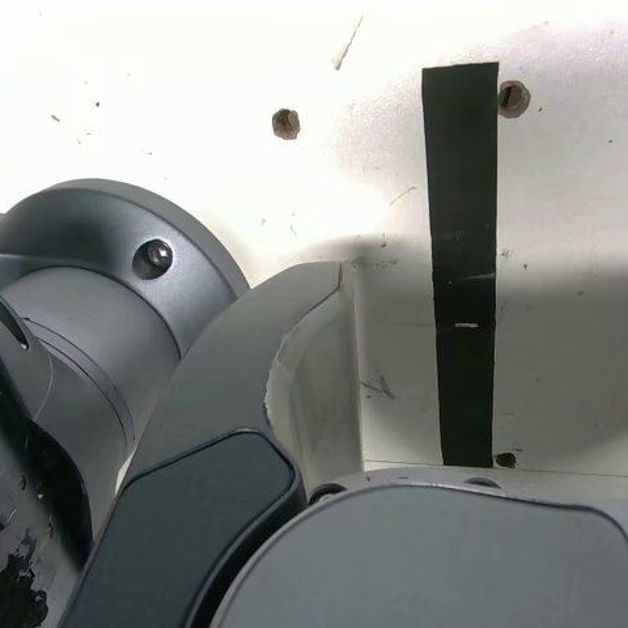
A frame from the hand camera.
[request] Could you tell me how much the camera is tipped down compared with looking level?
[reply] 55 deg.
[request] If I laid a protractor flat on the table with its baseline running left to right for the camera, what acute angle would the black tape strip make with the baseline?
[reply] 80 deg.
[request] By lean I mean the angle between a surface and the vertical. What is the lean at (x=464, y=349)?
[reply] 90 deg.
